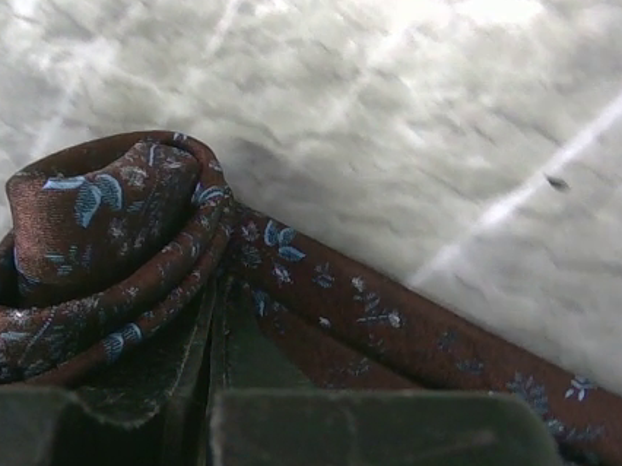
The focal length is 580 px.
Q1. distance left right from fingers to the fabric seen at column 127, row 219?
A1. Left by 1.3 centimetres.

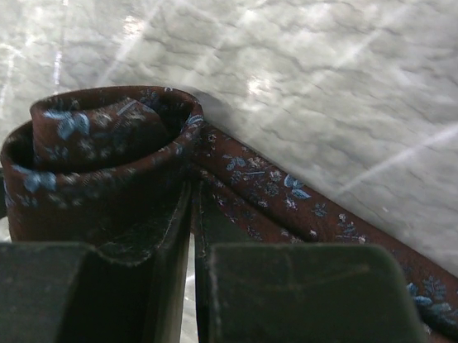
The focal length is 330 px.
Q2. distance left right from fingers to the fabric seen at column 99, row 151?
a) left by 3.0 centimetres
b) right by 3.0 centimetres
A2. a) left by 3.0 centimetres

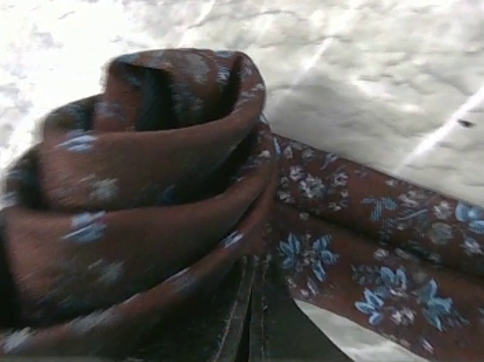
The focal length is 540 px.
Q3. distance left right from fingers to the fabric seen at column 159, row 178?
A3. Left by 1.5 centimetres.

